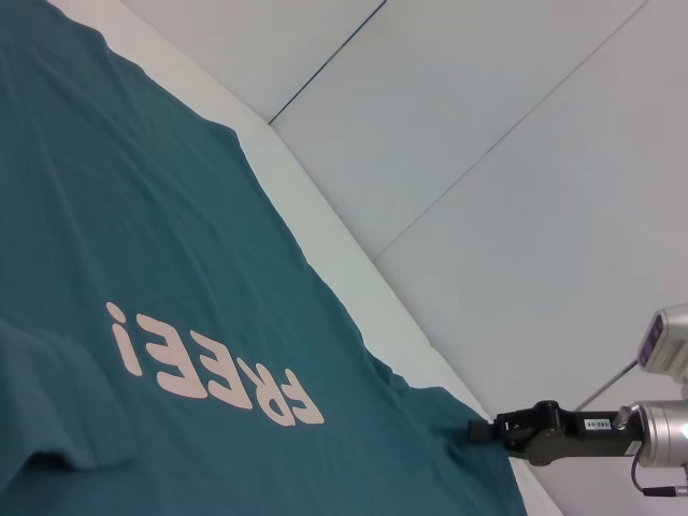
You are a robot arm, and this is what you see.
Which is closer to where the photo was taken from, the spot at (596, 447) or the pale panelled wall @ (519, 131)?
the spot at (596, 447)
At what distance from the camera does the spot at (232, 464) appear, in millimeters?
313 millimeters
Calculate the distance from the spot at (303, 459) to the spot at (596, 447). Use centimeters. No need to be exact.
30 centimeters
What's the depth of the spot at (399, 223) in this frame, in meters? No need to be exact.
1.05 meters
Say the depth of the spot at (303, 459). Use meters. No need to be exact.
0.37 meters
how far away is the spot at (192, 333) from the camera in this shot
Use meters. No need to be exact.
0.38 meters
